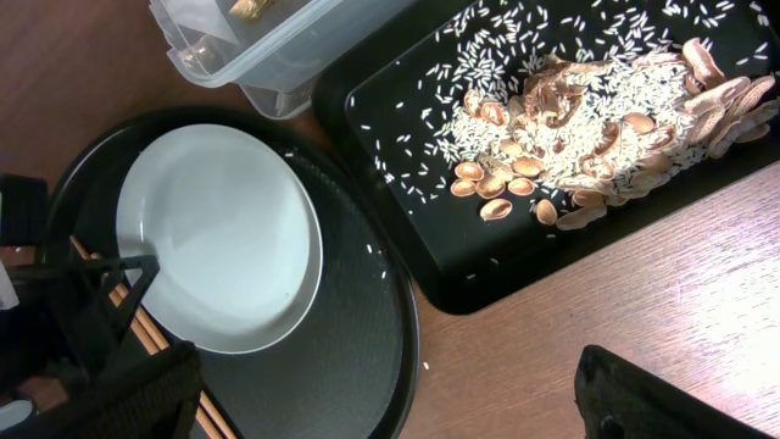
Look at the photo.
<question>Is the arm lined up on the black rectangular tray near (451, 245), give or take 50 mm? Format: JSON</question>
<answer>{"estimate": false}</answer>
<question>How far must the jaws travel forward to reach the level of the plate near (215, 209) (mm)? Roughly is fine. Format: JSON</question>
<answer>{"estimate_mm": 233}</answer>
<question>How distant is the round tray near (321, 388) from the gripper fingertips (mm)? Roughly is fine. Format: JSON</question>
<answer>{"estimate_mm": 273}</answer>
<question>What is the projected distance from the fingertips to the black rectangular tray near (451, 245) along the approach direction (mm)? Roughly is fine. Format: JSON</question>
<answer>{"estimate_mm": 189}</answer>
<question>The plate near (215, 209) left of the gripper? Format: JSON</question>
<answer>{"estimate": true}</answer>
